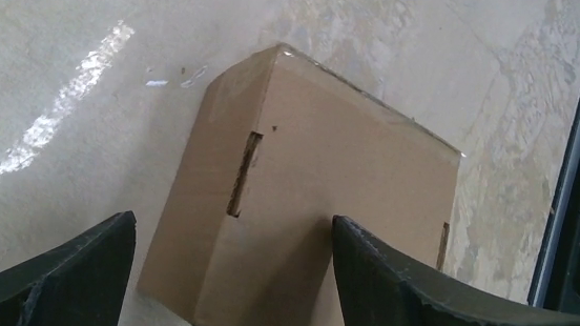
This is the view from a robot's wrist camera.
Which way is the box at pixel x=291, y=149, left or right of the gripper jaws? Tell me briefly.
Right, as far as I can tell.

2 inches forward along the gripper axis — would that still leave it short of the box?
No

